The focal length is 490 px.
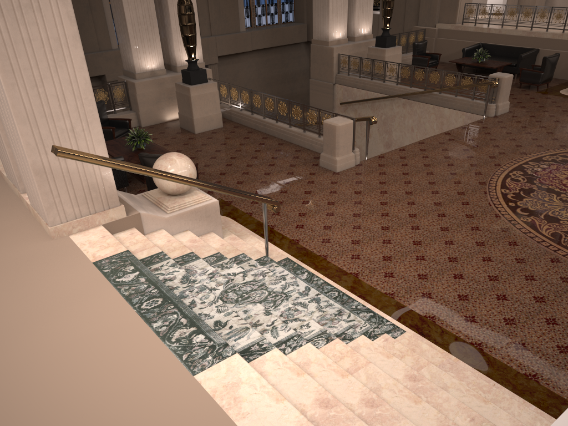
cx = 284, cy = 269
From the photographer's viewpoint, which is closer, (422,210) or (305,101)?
(422,210)

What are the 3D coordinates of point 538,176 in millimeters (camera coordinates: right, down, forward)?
(4144, -1503, 7945)

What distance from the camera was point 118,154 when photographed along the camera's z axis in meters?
8.28

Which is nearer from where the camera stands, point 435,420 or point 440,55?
point 435,420

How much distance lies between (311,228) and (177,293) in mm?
3030

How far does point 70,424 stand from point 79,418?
0.06 meters

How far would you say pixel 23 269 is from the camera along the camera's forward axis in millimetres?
4226

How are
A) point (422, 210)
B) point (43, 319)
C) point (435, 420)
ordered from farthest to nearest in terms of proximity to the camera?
1. point (422, 210)
2. point (43, 319)
3. point (435, 420)

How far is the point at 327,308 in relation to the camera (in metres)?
4.70

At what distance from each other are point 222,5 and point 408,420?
19.0m

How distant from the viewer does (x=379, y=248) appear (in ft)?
20.4

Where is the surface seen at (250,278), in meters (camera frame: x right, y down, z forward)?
(-0.32, 0.09, 4.69)

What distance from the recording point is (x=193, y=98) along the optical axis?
33.4ft

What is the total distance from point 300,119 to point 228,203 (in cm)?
1534

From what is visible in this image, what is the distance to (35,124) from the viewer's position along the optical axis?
4.18m

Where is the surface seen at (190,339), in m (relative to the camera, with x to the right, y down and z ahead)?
(-0.65, 0.48, 3.37)

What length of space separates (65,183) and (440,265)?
4168mm

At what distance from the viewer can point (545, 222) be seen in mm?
6624

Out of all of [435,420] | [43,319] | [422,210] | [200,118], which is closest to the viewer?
[435,420]

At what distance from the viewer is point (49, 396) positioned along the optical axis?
117 inches

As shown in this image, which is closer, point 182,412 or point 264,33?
point 182,412

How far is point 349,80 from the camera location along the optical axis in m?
13.7

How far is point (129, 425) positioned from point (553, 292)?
4.59 meters
